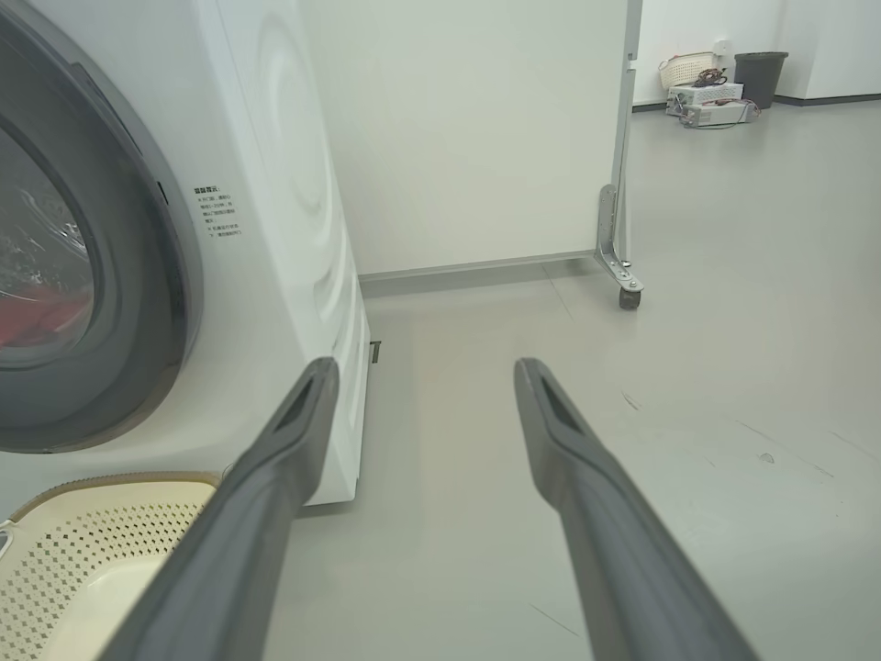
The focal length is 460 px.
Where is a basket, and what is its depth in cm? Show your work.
Position in the image: (680, 70)
Opposite edges: (660, 76), (715, 61)
Size in pixels = sqrt((715 - 660)^2 + (76 - 61)^2) = 57 px
Real size ≈ 27.1 cm
Depth = focal length * real size / size in pixels = 460 * 27.1 / 57 = 218.7 cm
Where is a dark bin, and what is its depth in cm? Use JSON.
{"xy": [758, 65], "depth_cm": 206.3}
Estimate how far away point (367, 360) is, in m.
0.82
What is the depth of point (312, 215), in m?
0.50
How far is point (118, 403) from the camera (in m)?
0.40
